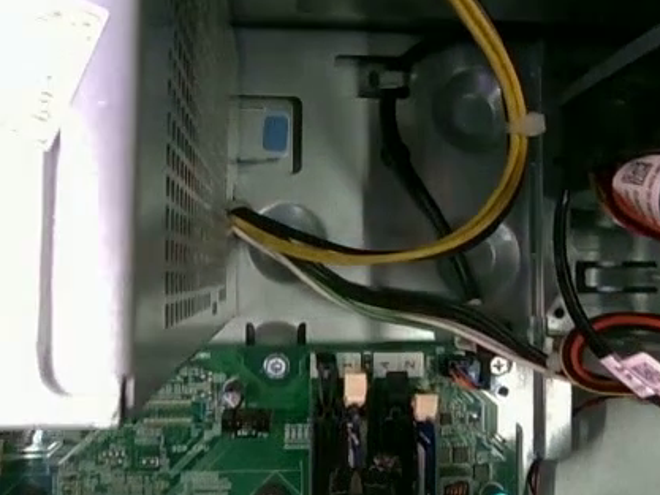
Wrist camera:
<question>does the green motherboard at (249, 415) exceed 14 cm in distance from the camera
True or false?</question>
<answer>True</answer>
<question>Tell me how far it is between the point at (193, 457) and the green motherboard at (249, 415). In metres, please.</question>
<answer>Somewhere around 0.022 m.</answer>
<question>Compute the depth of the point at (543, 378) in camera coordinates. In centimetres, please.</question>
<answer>21.5 cm, roughly.</answer>
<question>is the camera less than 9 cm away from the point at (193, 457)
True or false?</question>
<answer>False</answer>
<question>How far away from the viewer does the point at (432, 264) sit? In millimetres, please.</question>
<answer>Looks like 218 mm.</answer>
